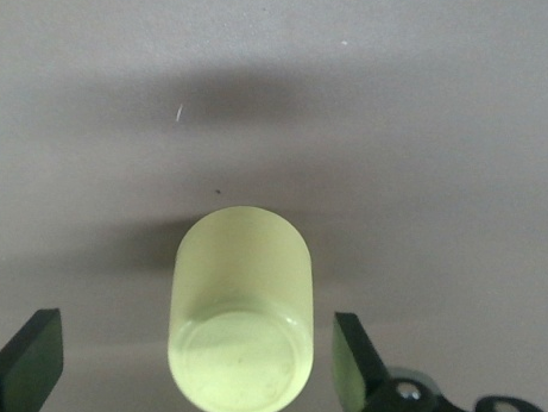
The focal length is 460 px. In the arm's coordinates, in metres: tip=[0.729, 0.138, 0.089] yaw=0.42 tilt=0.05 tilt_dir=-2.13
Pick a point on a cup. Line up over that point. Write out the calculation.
Cup: pixel (240, 314)
Going straight down, the gripper lands at: (204, 311)
Error right in the picture ≈ 0.013 m
Error up in the picture ≈ 0.001 m
Picture right, in the arm's axes = (cos(yaw), sin(yaw)) = (cos(0.42), sin(0.42)) = (0.913, 0.408)
Picture up, in the arm's axes = (-sin(yaw), cos(yaw)) = (-0.408, 0.913)
Move = error right · picture right + error up · picture up = 0.013 · (0.913, 0.408) + 0.001 · (-0.408, 0.913) = (0.011, 0.006) m
Target = tip + move = (0.729, 0.138) + (0.011, 0.006) = (0.740, 0.144) m
Distance to move = √(0.011² + 0.006²) = 0.013 m
Lined up before moving (within 0.02 m)? 0.013 < 0.02, so yes
